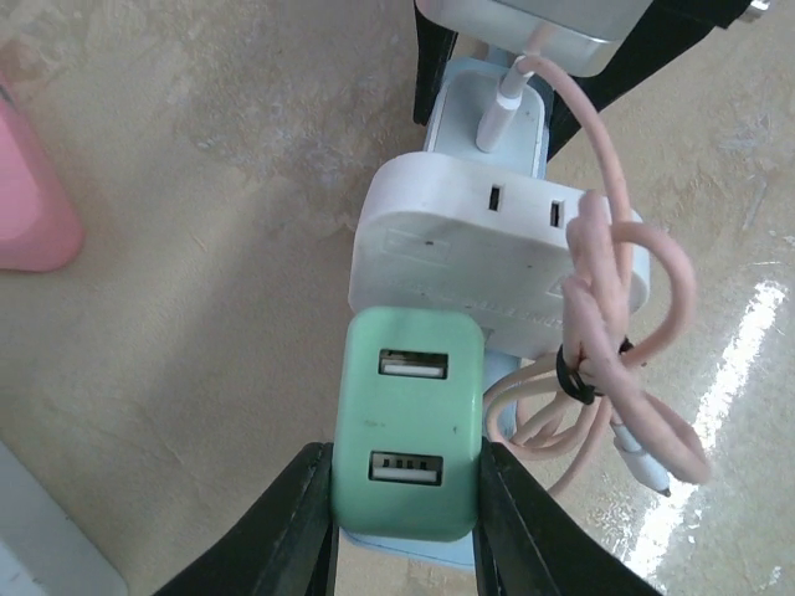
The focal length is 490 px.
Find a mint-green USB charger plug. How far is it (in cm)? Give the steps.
Location: (410, 419)
Opposite edges: (401, 536), (415, 309)
Size in pixels = sqrt((415 - 401)^2 + (536 - 309)^2) = 227 px
Physical size ≈ 3.9 cm
Distance from the camera = focal length * physical size / size in pixels = 490 * 3.9 / 227 = 8.4 cm
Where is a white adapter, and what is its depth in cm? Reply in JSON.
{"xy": [465, 236], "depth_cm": 9.9}
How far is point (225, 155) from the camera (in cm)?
21.2
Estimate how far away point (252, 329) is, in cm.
19.7
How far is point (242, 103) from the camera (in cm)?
21.7
